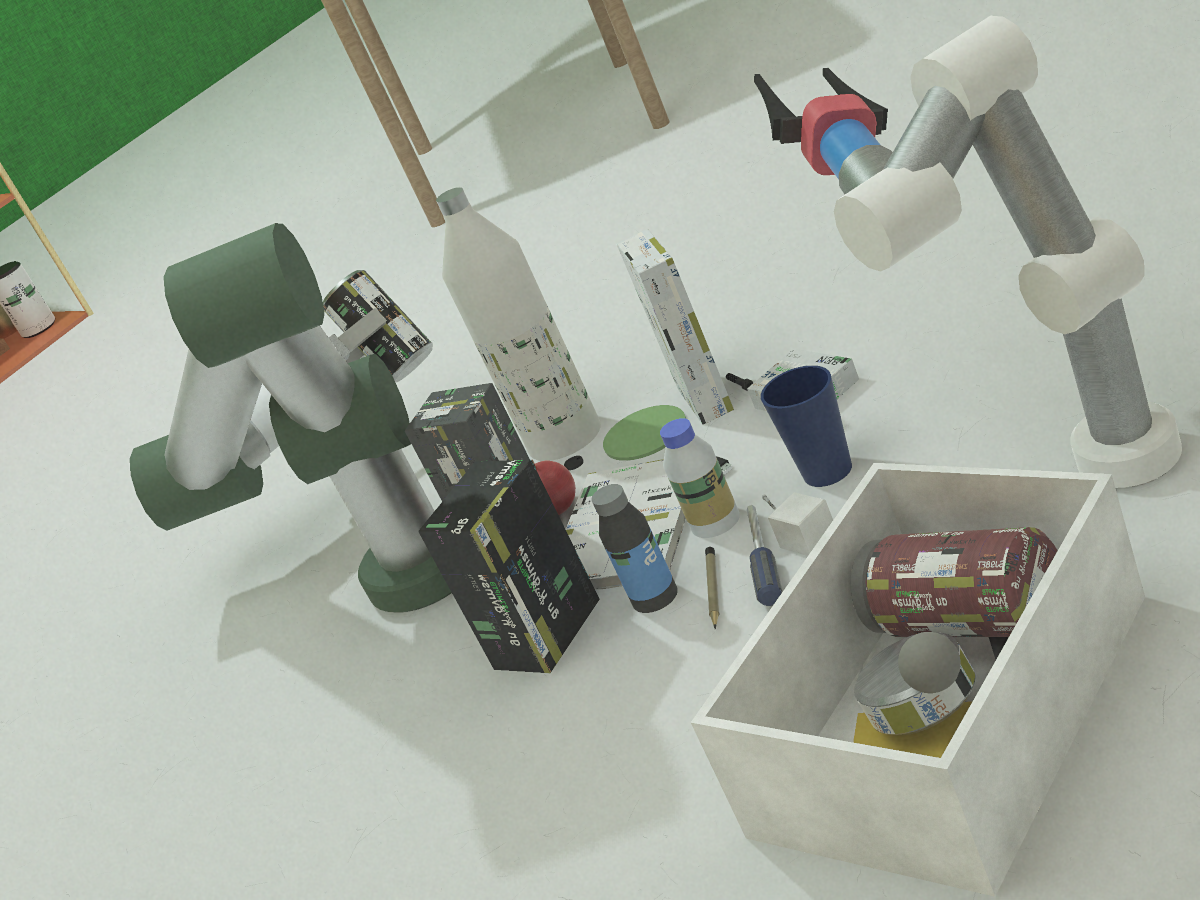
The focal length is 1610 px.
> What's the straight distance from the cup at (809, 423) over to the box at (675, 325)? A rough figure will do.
0.2 metres
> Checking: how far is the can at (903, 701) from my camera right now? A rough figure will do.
1.1 metres
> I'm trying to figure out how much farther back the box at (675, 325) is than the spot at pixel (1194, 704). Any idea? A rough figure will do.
0.5 metres
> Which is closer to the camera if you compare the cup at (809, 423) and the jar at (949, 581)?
the jar
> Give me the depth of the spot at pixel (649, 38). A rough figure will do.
2.9 metres
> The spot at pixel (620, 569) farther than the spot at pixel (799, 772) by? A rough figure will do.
0.4 metres
